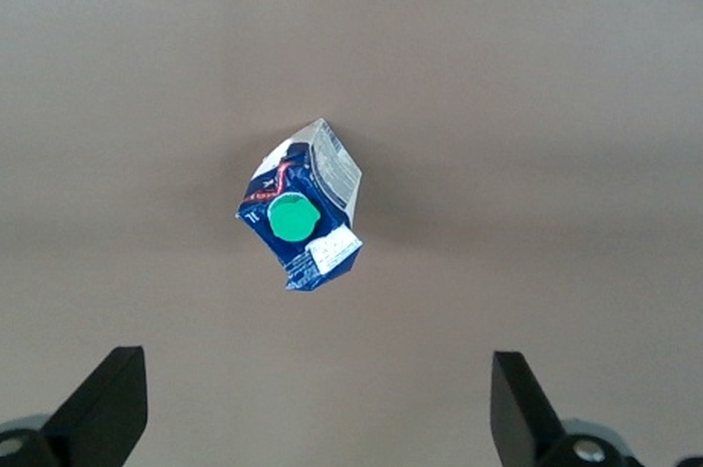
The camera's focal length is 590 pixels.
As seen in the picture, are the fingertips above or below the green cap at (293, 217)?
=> below
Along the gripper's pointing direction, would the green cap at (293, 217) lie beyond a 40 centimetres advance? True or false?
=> false
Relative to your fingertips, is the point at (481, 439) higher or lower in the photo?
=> lower
